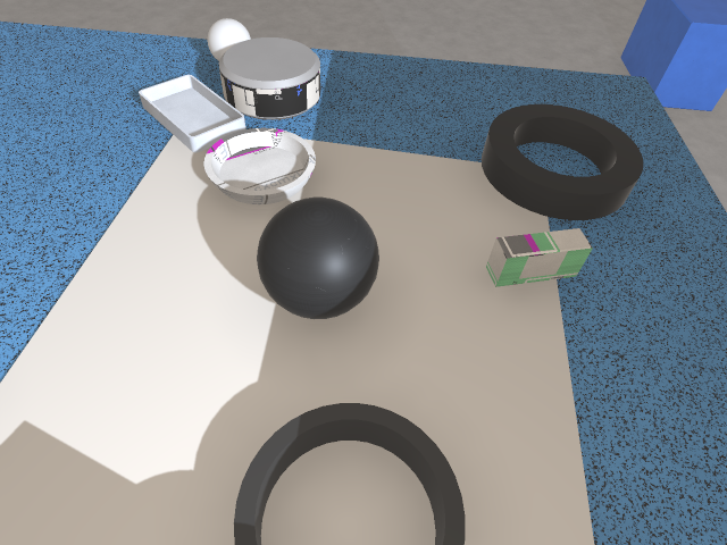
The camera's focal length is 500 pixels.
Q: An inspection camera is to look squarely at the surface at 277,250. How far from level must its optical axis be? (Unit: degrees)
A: 41
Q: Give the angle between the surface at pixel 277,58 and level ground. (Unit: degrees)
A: 0
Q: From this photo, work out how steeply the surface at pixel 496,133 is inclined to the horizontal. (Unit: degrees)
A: 0
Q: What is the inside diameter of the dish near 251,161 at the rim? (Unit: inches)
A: 3
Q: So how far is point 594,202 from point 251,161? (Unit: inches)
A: 10
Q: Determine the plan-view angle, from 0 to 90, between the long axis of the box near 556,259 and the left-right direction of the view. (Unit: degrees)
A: 12
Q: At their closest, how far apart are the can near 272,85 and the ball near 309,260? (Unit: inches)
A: 6
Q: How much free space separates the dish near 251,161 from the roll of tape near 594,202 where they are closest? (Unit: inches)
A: 5
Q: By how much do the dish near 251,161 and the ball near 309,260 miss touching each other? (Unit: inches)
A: 2
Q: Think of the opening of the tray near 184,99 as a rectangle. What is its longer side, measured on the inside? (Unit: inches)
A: 3
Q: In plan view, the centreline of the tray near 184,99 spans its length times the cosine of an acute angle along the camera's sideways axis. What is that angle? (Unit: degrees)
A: 47
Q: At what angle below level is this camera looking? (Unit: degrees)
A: 49
